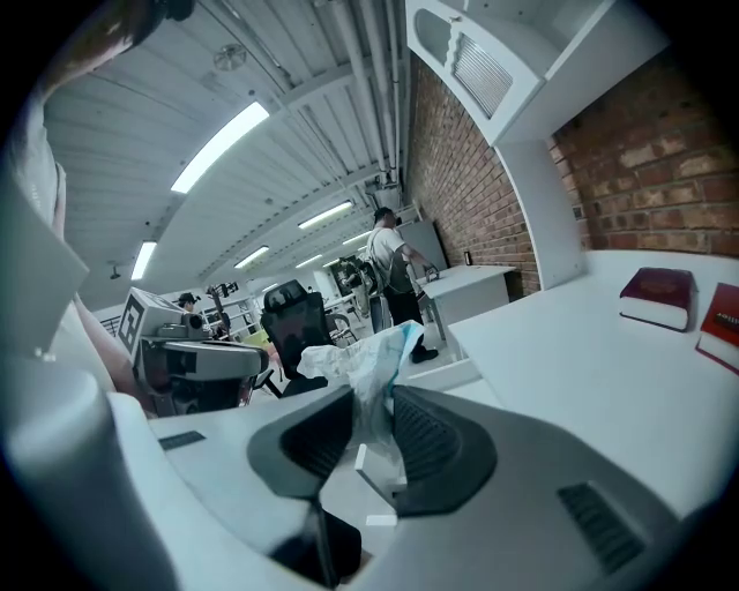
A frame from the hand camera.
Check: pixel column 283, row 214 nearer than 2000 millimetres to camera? No
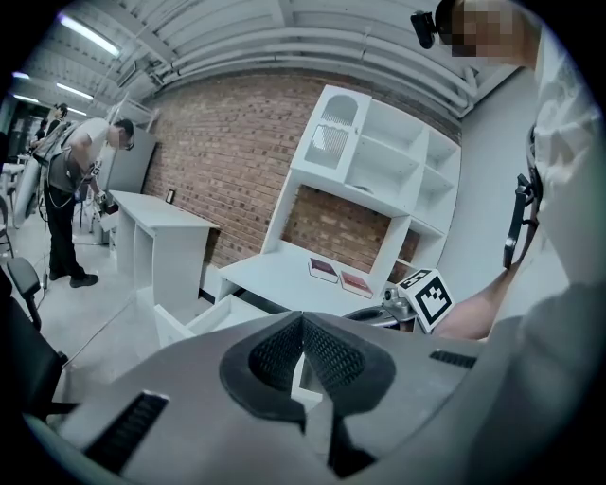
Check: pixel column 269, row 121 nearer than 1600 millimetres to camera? Yes
